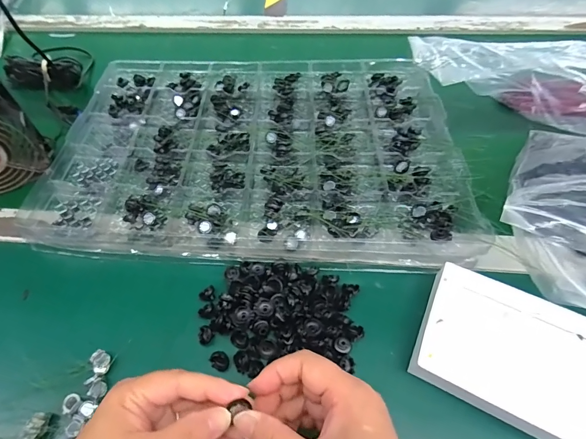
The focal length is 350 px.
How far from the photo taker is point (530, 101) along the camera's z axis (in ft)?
1.608

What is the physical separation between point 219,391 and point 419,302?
196mm

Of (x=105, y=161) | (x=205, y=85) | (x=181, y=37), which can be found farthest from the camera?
(x=181, y=37)

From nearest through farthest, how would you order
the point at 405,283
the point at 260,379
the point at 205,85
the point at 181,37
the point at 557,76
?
the point at 260,379 → the point at 405,283 → the point at 205,85 → the point at 557,76 → the point at 181,37

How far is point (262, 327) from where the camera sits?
297 millimetres

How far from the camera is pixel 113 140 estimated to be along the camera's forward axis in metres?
0.423

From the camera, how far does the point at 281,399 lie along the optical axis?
0.237 meters

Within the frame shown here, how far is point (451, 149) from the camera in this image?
0.403 m

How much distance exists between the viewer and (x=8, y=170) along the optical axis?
1.244 ft

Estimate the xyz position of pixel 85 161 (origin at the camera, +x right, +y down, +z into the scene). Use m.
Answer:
(-0.244, -0.069, 0.392)

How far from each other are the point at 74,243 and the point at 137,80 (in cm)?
26.3

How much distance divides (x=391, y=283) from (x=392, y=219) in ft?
0.210

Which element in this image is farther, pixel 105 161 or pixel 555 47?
pixel 555 47

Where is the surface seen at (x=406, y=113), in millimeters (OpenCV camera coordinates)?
(139, -132, 458)

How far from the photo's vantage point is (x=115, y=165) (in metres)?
0.392

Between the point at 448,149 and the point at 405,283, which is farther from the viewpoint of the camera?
the point at 448,149

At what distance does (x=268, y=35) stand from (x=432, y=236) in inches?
18.15

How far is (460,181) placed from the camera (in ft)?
1.227

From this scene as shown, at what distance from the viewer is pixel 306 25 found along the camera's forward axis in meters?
0.620

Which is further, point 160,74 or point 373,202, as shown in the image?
point 160,74

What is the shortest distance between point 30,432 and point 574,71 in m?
0.729

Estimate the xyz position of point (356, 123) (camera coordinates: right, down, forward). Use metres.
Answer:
(0.076, -0.118, 0.445)

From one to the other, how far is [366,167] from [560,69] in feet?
1.133
